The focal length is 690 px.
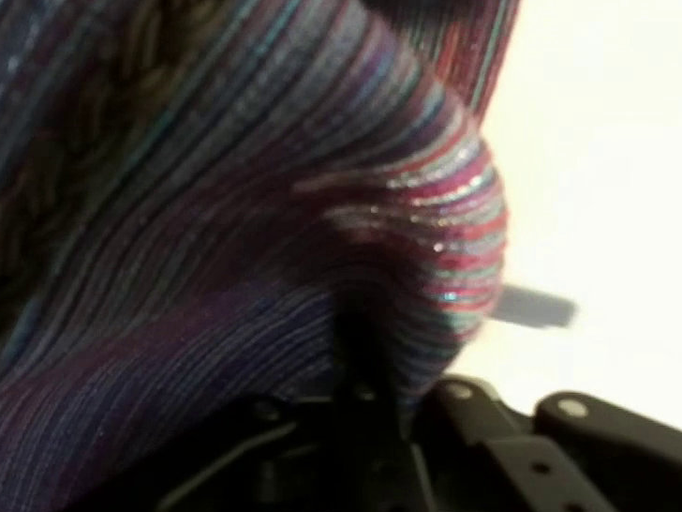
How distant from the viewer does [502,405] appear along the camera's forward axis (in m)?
0.128

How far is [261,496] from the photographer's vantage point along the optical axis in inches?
4.65

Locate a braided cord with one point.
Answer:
(1, 271)

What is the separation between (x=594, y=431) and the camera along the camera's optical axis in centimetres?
11.9

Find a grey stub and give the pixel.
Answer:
(537, 307)

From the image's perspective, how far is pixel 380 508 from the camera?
0.292 feet

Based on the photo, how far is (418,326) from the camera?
0.127 meters

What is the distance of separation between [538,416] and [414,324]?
0.089 ft

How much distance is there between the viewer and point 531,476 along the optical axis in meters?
0.098

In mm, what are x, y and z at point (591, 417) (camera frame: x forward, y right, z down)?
(123, 42, 28)

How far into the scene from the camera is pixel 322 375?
5.41 inches

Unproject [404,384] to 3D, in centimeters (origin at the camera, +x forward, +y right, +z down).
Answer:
(13.0, 1.2, 2.4)

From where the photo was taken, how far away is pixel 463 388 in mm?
131
